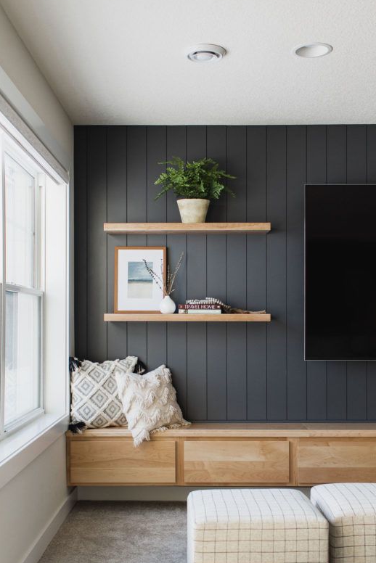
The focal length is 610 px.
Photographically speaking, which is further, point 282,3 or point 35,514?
point 35,514

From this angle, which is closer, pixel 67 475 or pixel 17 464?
pixel 17 464

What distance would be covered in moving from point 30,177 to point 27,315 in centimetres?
82

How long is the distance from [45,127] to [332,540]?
2441 mm

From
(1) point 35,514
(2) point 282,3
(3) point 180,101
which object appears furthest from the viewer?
(3) point 180,101

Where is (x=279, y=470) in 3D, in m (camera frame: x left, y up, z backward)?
(-0.57, -1.19, -3.78)

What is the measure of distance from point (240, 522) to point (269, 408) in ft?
6.15

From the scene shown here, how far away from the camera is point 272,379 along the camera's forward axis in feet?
13.6

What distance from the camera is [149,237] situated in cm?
419

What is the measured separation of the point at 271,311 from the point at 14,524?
7.11 feet

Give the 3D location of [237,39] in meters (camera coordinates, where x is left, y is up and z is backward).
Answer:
(-0.23, 1.13, -2.88)

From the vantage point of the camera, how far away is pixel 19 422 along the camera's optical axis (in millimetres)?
3238

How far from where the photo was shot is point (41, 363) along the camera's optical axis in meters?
3.78

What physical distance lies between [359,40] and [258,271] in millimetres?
1709

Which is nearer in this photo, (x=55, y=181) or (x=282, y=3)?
(x=282, y=3)

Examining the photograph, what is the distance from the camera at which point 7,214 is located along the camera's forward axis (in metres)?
3.21

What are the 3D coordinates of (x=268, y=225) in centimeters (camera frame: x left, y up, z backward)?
(-52, 36, -394)

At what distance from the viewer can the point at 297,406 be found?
13.5ft

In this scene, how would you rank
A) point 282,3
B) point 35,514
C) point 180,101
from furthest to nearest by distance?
point 180,101
point 35,514
point 282,3

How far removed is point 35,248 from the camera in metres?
3.74

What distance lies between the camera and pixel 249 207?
4204 mm

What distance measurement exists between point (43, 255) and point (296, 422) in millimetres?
2002

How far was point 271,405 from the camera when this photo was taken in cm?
412
